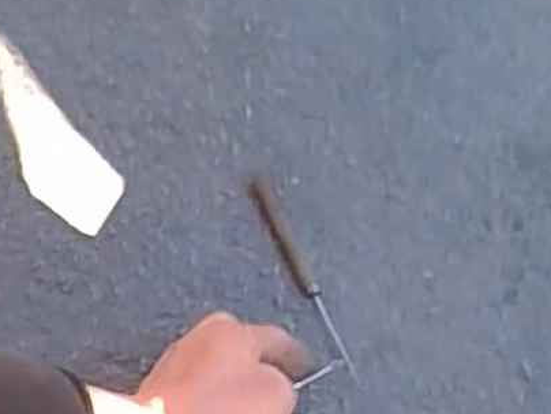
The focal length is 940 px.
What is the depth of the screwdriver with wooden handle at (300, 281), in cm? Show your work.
Opposite edges: (259, 177), (307, 387)
True size ≈ 13.7 cm
Size in pixels = √((307 - 259)² + (387 - 177)²) = 215 px
Depth = focal length · true size / size in pixels = 940 · 13.7 / 215 = 59.9 cm
